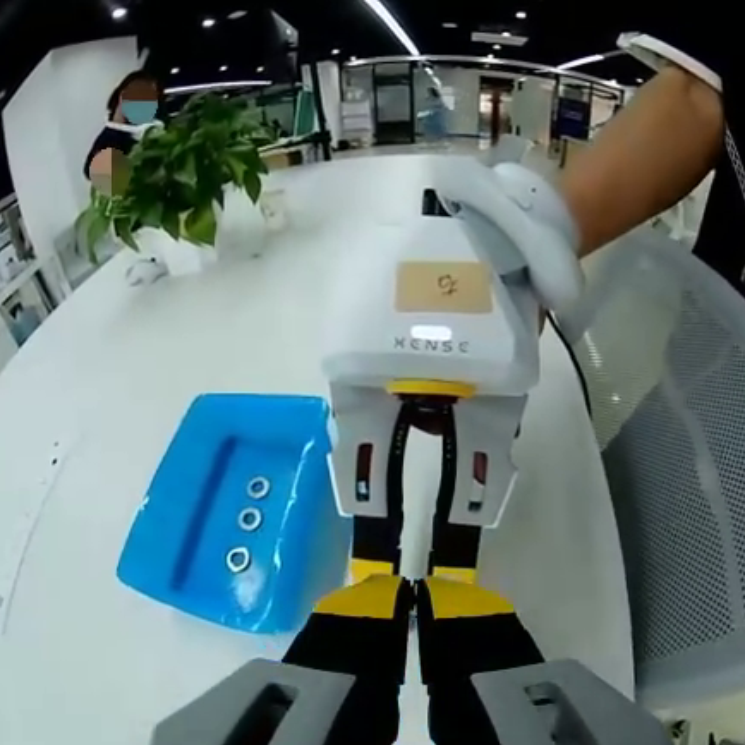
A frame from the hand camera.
If a sensor reports each object's distance from the lens in meters, which reading would be lower, the washer at column 237, row 558 or the potted plant?
the washer

If a fog effect that thickens with distance were added to this image, which of the potted plant or the washer at column 237, row 558 would look more washed out?
the potted plant

If this picture were projected onto a screen, which side would the potted plant be on for the audience in front: right or left?
left

